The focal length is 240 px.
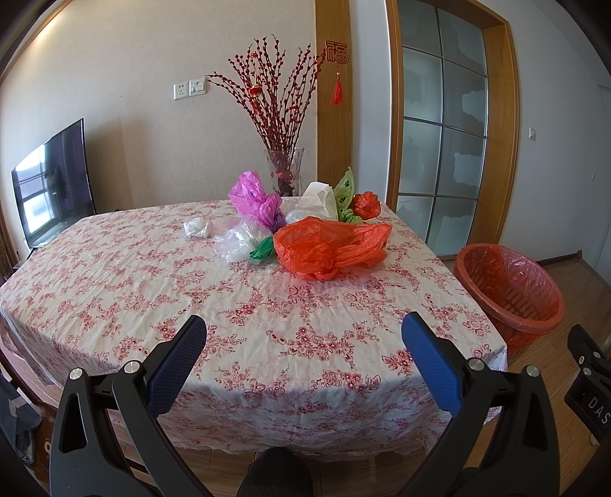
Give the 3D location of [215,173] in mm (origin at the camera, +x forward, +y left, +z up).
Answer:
(1055, 440, 366)

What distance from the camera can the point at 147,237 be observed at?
0.474 m

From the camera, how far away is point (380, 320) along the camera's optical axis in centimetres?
26.6

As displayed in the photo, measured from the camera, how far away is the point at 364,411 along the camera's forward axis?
0.717 ft

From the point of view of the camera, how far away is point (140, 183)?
3.379ft

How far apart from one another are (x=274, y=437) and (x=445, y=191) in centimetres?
176.9

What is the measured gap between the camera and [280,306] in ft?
0.959

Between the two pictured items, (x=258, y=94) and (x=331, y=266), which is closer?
(x=331, y=266)

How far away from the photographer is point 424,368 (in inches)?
3.21

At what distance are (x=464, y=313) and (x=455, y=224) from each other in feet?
5.612

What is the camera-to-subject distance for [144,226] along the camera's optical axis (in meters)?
0.536

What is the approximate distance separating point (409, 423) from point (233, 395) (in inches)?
10.74

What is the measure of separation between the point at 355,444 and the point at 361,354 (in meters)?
0.236

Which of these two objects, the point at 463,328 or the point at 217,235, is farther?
the point at 217,235

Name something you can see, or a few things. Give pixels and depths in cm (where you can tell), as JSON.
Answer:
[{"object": "small white wad", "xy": [197, 228], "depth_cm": 45.3}, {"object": "clear bag", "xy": [239, 245]}, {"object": "floral tablecloth", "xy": [153, 275], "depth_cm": 34.1}, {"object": "big orange plastic bag", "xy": [330, 247], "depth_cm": 33.2}, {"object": "pink bag", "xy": [256, 199], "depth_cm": 42.8}, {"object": "red-lined wastebasket", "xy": [510, 283]}]

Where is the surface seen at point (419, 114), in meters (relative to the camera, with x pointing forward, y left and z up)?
(1.211, -0.739, 0.868)

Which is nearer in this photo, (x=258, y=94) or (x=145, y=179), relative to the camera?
(x=258, y=94)

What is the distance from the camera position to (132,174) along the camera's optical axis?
99.8 cm
